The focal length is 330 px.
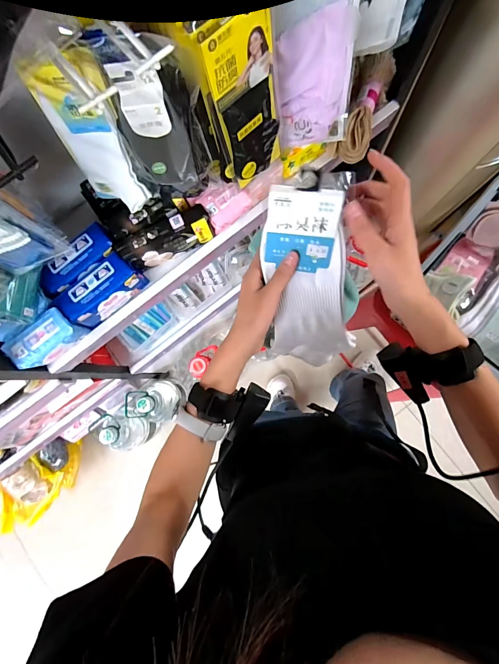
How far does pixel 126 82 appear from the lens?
0.37 m

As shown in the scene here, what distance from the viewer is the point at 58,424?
1050 mm

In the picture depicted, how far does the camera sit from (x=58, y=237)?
49.3 cm

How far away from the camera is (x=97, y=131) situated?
1.471ft

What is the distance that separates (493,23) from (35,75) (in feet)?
2.76

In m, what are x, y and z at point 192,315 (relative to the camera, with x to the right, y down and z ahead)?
(-0.176, -0.051, 1.022)

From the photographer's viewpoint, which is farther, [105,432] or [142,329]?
[105,432]

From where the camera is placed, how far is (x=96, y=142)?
1.514 feet

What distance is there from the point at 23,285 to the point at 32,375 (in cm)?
19.1

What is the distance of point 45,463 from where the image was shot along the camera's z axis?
119.3cm

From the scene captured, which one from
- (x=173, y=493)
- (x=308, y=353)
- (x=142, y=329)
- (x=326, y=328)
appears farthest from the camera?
(x=142, y=329)

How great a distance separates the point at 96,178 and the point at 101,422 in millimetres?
876

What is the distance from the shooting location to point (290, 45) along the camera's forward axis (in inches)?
17.76

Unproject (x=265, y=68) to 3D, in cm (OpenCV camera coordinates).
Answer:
(2.0, -33.4, 41.7)

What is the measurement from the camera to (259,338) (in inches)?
14.07

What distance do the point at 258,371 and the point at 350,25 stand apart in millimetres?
1078

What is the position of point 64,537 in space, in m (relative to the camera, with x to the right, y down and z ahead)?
(-0.807, 0.899, 1.440)

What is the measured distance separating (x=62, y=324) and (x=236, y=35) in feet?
1.61

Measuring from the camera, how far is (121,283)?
0.59 metres

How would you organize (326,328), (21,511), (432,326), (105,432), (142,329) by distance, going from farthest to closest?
(21,511) > (105,432) > (142,329) > (326,328) > (432,326)

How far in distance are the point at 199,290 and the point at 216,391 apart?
2.255ft

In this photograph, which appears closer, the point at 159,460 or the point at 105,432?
the point at 159,460

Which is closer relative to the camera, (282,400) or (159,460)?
(159,460)
